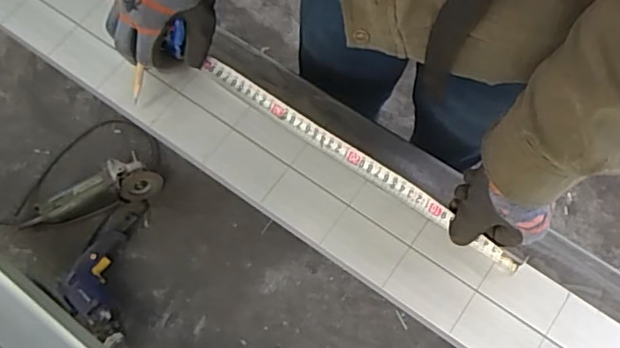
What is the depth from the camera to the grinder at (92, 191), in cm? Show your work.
Edges: (20, 222), (163, 185)
Physical span across the line of sight ~ 32.7 cm
Span in the image = sqrt((163 - 20)**2 + (222 - 185)**2) = 148 px
Focal length ~ 580 px
Depth = focal length * physical span / span in the image = 580 * 32.7 / 148 = 128.1 cm
